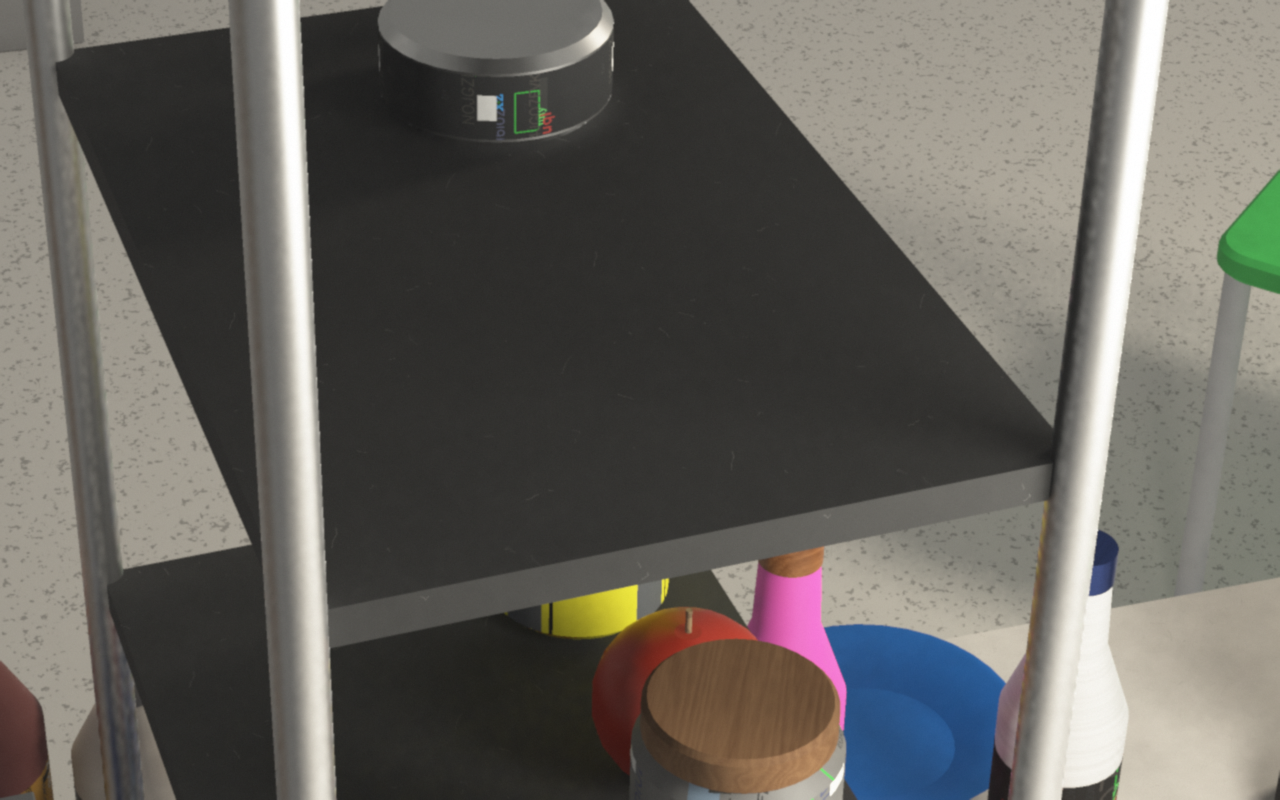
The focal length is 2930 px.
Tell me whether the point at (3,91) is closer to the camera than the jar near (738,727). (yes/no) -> No
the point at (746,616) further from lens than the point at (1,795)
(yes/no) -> Yes
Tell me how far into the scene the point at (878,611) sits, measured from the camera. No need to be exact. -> Approximately 10 feet.
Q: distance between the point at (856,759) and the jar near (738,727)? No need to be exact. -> Looks like 2 feet.
